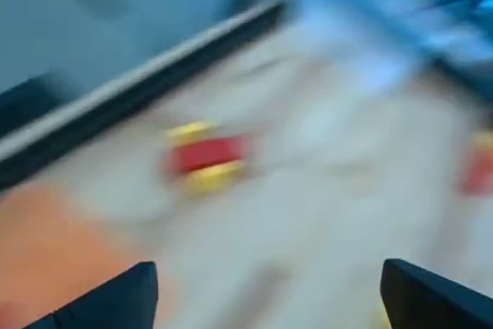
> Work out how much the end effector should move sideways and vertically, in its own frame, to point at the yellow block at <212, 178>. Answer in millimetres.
The sideways and vertical offset from the gripper's axis to the yellow block at <212, 178> is 30 millimetres to the left and 49 millimetres down.
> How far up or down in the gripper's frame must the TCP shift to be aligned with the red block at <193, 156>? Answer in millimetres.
The gripper's vertical error to the red block at <193, 156>, expressed in its own frame, is 28 millimetres down.
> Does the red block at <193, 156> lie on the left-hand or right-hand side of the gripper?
Left, as far as I can tell.
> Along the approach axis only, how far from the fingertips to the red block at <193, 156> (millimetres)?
The red block at <193, 156>: 277 millimetres.
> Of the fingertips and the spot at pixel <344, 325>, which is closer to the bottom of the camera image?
The spot at pixel <344, 325> is nearer the bottom of the camera image than the fingertips.
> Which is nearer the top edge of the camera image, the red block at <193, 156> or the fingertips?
The red block at <193, 156> is closer to the top edge than the fingertips.
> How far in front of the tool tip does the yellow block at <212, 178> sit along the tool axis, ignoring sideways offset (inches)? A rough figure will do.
Approx. 11 inches.
